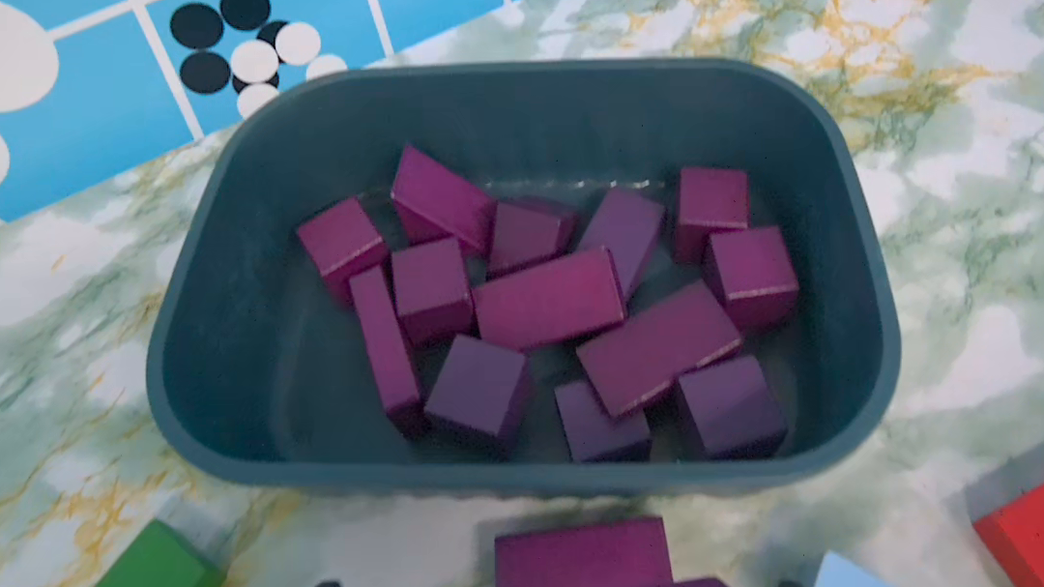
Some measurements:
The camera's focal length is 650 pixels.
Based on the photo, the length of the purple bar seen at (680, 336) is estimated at 0.057 m.
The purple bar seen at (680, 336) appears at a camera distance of 0.247 m.
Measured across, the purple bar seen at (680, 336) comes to 0.027 m.
